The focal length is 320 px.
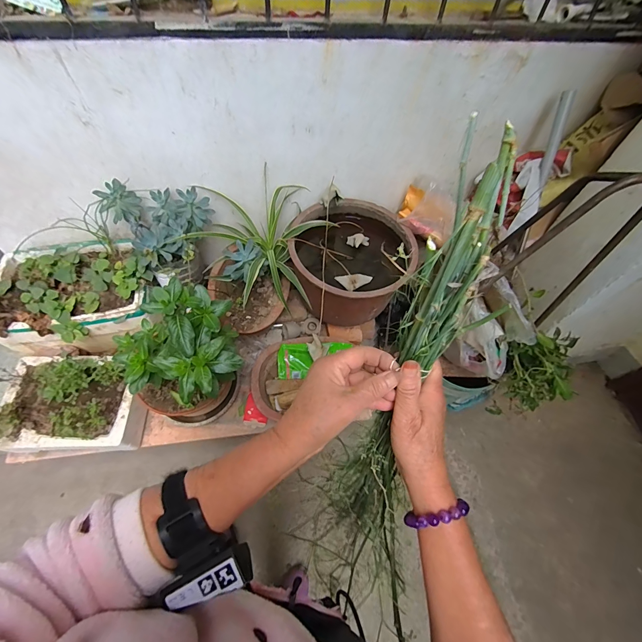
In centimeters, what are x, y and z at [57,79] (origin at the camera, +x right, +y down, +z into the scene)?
(-58.7, -53.8, 71.0)

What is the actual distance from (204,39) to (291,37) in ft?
0.62

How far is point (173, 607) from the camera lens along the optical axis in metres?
0.26

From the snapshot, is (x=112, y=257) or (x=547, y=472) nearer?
(x=112, y=257)

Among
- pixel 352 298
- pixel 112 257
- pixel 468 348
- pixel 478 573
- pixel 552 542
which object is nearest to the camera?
pixel 478 573

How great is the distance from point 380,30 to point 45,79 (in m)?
0.76

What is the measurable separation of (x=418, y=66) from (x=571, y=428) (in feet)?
5.09

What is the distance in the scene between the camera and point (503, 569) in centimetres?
118.1

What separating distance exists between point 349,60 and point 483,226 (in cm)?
75.1

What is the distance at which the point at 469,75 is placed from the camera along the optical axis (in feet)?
2.83

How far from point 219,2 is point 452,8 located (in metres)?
0.57

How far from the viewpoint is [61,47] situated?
661 millimetres

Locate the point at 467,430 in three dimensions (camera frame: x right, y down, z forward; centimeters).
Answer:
(65.3, 48.8, 141.6)

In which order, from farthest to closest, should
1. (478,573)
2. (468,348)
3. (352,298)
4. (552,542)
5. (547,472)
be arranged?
(547,472), (552,542), (352,298), (468,348), (478,573)

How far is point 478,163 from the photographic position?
3.520 feet

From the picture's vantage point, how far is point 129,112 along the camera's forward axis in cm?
79.0

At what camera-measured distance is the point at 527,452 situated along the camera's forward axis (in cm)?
141.2

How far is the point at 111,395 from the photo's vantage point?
98.3 cm

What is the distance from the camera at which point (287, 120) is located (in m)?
0.87

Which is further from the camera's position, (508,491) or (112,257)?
(508,491)

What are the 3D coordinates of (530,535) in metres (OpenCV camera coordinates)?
(0.825, 0.843, 1.251)

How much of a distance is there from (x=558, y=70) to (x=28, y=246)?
5.534 ft
